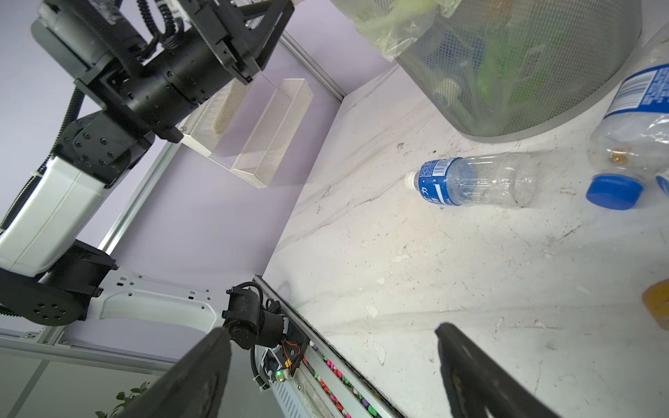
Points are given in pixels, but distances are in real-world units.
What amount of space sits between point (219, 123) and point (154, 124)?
1.270 ft

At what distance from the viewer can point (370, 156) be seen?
1.931ft

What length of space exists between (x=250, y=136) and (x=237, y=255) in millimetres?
361

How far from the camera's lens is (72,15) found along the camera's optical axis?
19.9cm

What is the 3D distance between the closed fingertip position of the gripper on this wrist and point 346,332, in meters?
0.341

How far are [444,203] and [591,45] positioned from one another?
0.673 feet

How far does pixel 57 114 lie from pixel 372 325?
0.819 m

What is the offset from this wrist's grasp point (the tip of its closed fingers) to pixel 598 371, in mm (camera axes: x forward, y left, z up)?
(93, -214, -76)

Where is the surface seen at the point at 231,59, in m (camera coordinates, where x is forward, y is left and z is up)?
(0.223, 0.094, 0.127)

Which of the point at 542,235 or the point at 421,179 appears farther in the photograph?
the point at 421,179

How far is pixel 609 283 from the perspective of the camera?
0.667 feet

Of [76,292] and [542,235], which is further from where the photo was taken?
[76,292]

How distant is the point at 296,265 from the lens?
628 mm

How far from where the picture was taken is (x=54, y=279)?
32.6 centimetres

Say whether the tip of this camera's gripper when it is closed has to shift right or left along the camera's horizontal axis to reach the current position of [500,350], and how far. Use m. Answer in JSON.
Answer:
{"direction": "right", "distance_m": 0.172}

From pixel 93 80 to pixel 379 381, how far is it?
45.3 centimetres

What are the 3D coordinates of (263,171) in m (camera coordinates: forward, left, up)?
(0.657, 0.189, 0.080)

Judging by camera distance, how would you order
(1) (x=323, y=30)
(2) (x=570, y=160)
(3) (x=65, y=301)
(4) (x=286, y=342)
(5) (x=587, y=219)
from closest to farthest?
(5) (x=587, y=219), (2) (x=570, y=160), (3) (x=65, y=301), (4) (x=286, y=342), (1) (x=323, y=30)

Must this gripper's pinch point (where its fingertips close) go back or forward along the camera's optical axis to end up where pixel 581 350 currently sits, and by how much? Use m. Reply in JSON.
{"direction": "forward", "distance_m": 0.104}

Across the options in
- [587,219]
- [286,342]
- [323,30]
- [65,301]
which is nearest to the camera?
[587,219]

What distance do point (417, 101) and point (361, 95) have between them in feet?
1.032

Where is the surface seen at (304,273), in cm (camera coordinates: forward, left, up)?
(57.9, 6.5, -16.4)

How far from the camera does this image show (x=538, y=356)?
0.706ft

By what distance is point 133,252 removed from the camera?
627mm

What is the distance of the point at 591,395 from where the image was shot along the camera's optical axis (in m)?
0.184

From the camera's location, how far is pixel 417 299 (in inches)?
12.85

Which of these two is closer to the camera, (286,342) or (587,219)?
(587,219)
